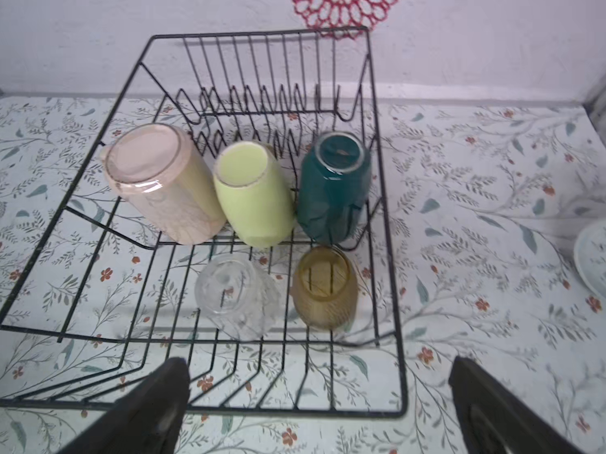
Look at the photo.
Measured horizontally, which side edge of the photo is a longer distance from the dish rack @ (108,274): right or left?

right

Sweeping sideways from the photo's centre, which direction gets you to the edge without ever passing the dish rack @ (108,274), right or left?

right

